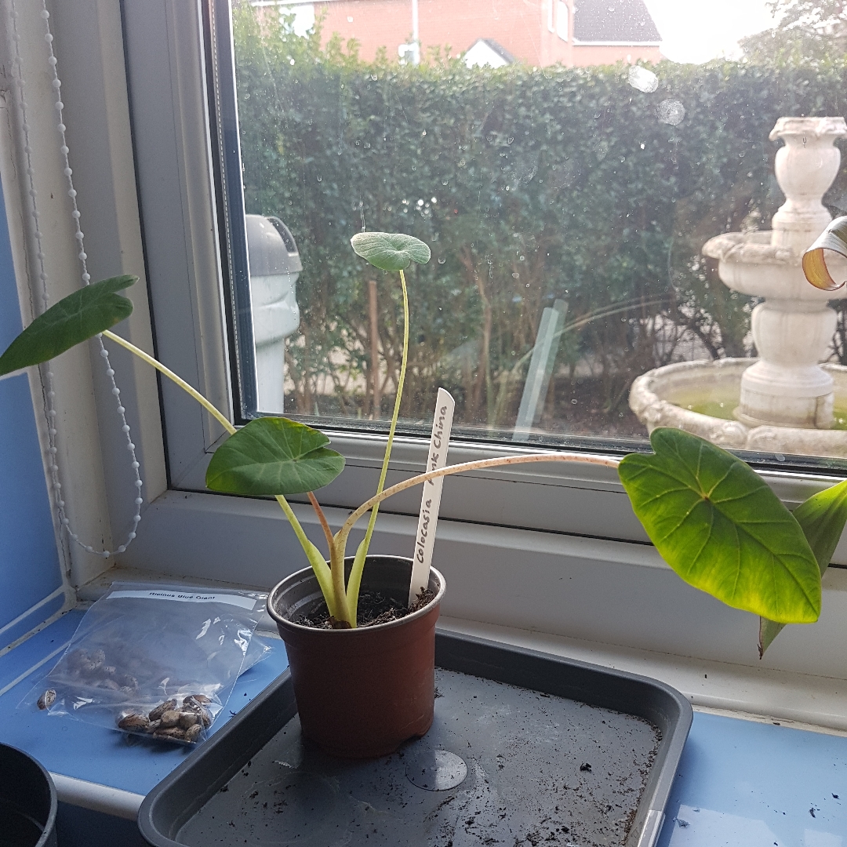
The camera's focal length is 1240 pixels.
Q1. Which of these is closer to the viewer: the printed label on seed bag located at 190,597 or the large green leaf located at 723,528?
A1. It's the large green leaf.

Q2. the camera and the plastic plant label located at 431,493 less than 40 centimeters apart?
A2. No.

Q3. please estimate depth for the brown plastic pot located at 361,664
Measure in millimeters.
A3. I'd estimate 617 millimeters.

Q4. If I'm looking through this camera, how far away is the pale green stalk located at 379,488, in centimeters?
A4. It's about 67 centimeters away.

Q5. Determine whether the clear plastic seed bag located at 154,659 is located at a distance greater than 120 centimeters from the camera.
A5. No.

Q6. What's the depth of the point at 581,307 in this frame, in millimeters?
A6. 751 millimeters or so.

